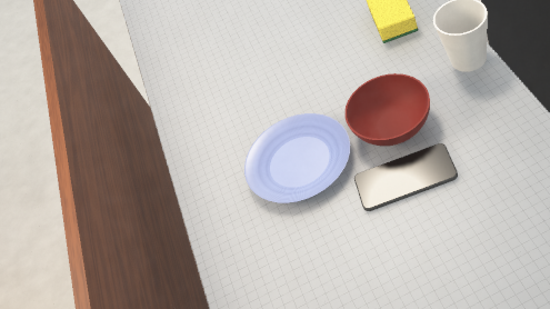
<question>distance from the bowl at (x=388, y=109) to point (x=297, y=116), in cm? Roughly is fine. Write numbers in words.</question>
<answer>Sixteen centimetres</answer>
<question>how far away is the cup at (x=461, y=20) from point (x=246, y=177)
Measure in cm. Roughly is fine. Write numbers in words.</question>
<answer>Forty-five centimetres</answer>
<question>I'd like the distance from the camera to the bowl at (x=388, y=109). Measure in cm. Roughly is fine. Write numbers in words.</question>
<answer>One hundred twenty-two centimetres</answer>
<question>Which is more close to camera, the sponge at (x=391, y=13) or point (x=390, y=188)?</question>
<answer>Point (x=390, y=188)</answer>
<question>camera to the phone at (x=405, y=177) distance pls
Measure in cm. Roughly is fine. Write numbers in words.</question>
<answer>One hundred twelve centimetres</answer>
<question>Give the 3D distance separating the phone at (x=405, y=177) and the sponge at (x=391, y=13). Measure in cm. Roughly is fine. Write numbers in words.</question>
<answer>Thirty-six centimetres</answer>
